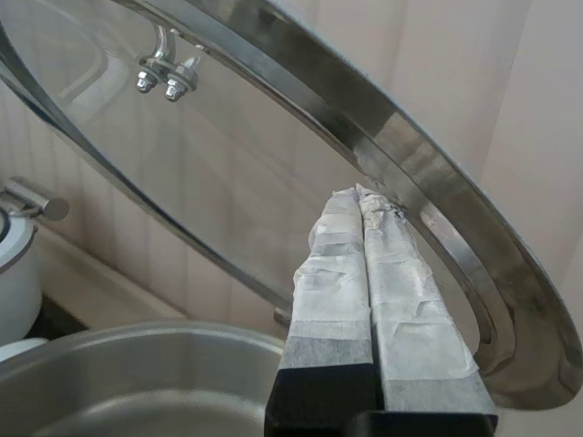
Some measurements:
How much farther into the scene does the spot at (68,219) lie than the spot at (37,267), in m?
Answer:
0.138
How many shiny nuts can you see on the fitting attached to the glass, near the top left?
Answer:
Two nuts
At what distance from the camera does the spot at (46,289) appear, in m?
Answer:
0.607
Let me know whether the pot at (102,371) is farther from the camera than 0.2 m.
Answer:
yes
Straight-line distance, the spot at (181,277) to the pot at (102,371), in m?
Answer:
0.187
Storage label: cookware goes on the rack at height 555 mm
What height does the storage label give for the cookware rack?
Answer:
The label gives a height of 555 mm.
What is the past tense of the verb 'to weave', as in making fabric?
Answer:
The past tense of 'weave' is 'wove'.
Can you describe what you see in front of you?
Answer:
My tape-wrapped gripper fingers are at the metal rim of a tilted, see-through lid. Below it is a wide, silver-coloured pan, and part of a white container shows at the left edge. A pale wall with faint vertical stripes is behind them.
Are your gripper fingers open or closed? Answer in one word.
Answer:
Closed
